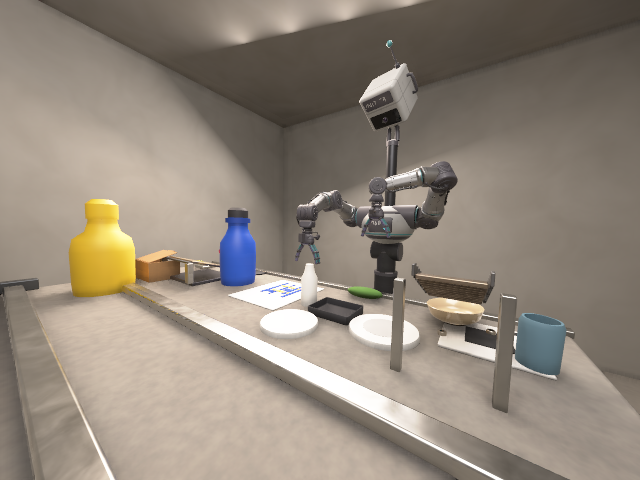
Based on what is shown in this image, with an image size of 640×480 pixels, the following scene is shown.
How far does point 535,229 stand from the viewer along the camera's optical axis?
183.7 cm

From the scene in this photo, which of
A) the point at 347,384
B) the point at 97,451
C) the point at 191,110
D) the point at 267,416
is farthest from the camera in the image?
the point at 191,110

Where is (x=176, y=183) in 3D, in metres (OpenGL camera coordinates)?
(-1.392, 0.548, -2.177)

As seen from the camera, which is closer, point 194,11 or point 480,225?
point 194,11

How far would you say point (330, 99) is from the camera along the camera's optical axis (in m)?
2.53

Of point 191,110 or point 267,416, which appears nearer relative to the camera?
point 267,416

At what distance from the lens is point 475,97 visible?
2.02 m

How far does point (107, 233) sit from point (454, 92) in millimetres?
2786

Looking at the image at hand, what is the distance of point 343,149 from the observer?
278.3 centimetres

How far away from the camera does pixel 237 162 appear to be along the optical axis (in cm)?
271.6

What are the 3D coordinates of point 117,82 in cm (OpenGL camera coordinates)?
(-161.0, 125.2, -178.4)

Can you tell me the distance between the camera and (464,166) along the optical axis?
6.852ft

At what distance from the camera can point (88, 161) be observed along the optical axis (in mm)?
1676

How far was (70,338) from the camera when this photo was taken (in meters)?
0.56

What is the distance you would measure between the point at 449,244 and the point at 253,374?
7.365 ft

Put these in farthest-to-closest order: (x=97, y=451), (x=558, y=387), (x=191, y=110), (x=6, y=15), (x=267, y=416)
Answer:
1. (x=191, y=110)
2. (x=6, y=15)
3. (x=558, y=387)
4. (x=267, y=416)
5. (x=97, y=451)

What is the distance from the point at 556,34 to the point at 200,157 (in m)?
3.12

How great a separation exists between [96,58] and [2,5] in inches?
16.09

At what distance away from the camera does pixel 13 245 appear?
1423mm

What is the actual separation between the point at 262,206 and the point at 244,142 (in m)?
0.82

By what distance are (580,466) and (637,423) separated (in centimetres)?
17.5

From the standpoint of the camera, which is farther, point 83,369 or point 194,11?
point 194,11

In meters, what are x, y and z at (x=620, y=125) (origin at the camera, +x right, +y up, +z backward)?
(2.099, 0.800, -1.567)
